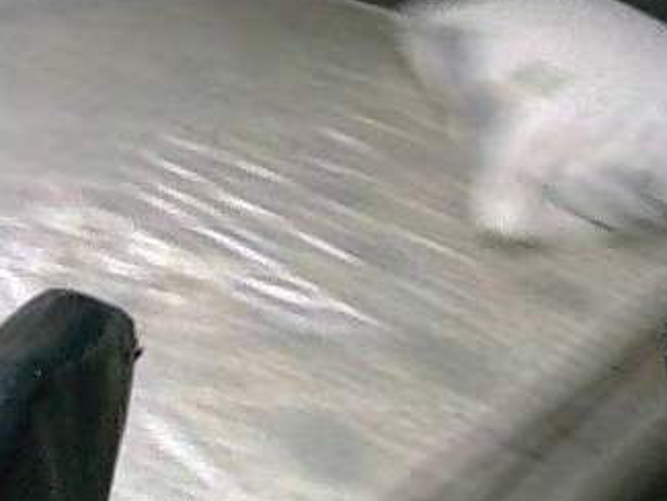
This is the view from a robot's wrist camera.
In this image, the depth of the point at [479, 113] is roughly 1035 mm.
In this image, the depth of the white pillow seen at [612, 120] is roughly 883 mm.
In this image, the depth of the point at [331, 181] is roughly 963 mm.
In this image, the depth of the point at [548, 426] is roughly 669 mm.
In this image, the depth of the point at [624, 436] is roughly 769 mm.
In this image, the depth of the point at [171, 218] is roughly 871 mm.
